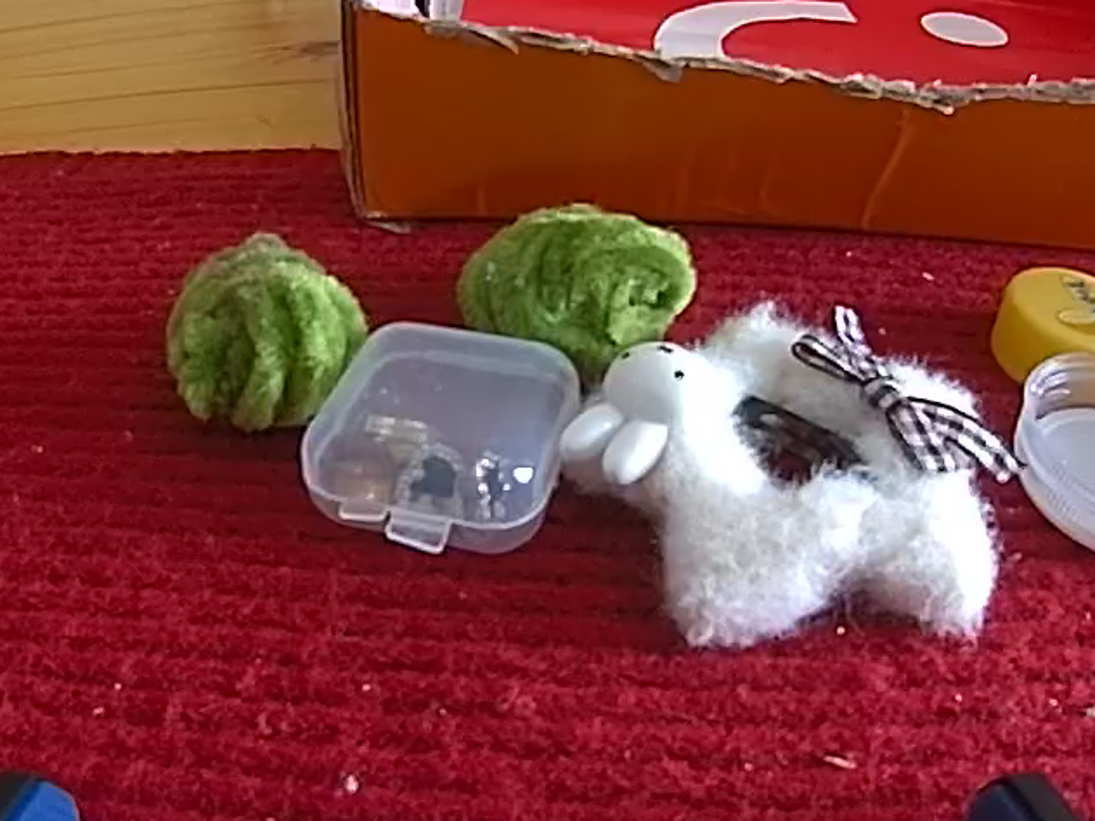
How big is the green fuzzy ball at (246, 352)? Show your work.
Real span ~ 2.9 cm
Edge pixels: (203, 420), (308, 256)
Span in pixels = sqrt((308 - 203)**2 + (420 - 256)**2) = 195 px
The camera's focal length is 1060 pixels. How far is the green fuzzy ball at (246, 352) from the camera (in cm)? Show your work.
Distance from the camera = focal length * real span / span in pixels = 1060 * 2.9 / 195 = 15.8 cm
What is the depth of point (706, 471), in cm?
13.5
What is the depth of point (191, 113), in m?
0.28
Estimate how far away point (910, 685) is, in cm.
12.6
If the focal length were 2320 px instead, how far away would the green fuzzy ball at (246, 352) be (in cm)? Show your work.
Distance from the camera = focal length * real span / span in pixels = 2320 * 2.9 / 195 = 34.5 cm
